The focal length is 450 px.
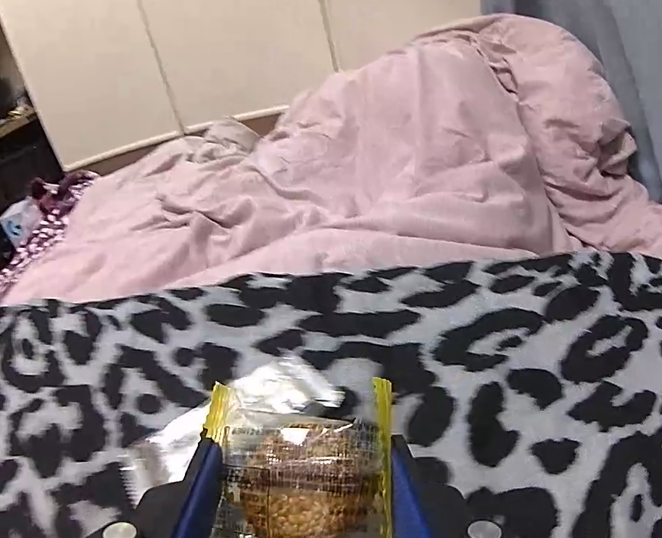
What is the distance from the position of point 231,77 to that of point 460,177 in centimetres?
78.3

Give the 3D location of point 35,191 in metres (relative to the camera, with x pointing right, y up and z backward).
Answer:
(-0.899, 0.275, -1.151)

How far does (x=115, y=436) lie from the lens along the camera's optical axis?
7.39 inches

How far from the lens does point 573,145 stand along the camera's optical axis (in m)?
0.61

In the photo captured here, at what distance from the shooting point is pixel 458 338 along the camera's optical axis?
0.678 ft

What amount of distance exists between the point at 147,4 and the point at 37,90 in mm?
444

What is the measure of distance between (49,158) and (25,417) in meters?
1.32

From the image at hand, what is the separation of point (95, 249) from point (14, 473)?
0.53 m

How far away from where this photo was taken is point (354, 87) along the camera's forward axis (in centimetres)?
72.9

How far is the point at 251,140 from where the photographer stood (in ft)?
3.33

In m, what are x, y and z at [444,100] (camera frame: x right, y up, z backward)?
(0.171, 0.256, -0.622)

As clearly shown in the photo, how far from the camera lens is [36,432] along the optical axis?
195mm

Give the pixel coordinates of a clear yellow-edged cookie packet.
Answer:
(304, 490)

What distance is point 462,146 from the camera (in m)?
0.58

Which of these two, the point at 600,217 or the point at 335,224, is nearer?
the point at 335,224

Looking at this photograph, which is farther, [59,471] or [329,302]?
[329,302]

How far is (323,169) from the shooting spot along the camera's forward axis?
0.70 m

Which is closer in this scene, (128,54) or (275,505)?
(275,505)
